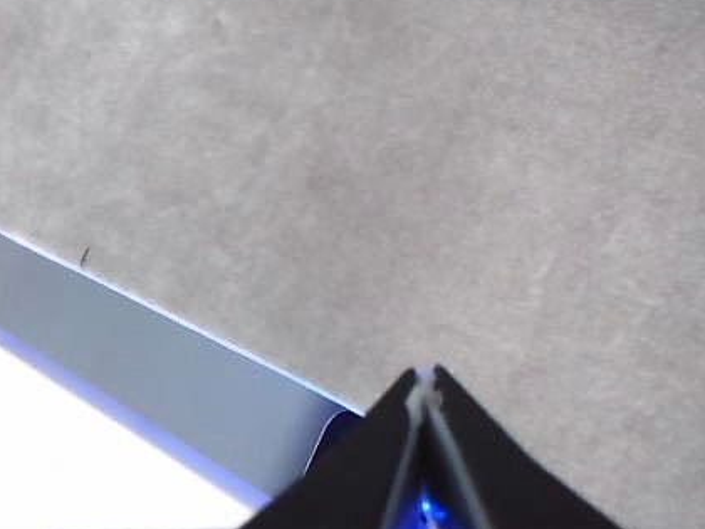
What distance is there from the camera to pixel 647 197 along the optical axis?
262 millimetres

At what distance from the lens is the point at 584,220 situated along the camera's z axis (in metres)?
0.271

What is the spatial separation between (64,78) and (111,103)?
1.52 inches

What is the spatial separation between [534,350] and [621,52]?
11.7 centimetres

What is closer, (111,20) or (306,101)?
(306,101)

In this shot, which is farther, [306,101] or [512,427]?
[306,101]

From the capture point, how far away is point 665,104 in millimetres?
265

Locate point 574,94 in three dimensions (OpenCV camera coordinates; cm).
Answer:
(8.5, -6.5, 28.1)

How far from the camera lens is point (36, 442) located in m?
0.373

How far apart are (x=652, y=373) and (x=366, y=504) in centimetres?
20.0

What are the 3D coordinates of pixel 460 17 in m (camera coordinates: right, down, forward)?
(0.045, -0.103, 0.311)

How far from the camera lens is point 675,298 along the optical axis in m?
0.252

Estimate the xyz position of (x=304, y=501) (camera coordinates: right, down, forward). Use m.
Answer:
(-0.005, 0.024, 0.080)

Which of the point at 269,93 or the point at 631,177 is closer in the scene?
the point at 631,177

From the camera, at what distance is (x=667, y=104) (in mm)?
264

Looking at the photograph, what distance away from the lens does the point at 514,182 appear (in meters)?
0.287

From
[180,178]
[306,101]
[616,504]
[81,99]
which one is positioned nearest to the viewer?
[616,504]

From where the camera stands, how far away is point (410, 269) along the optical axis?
30.1cm

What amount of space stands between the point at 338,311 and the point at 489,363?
0.224 ft

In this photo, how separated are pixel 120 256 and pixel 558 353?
0.215m

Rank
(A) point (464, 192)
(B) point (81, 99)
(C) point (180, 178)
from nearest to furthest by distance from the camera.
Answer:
(A) point (464, 192)
(C) point (180, 178)
(B) point (81, 99)

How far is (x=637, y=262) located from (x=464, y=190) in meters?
0.073

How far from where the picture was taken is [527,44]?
29.4 cm
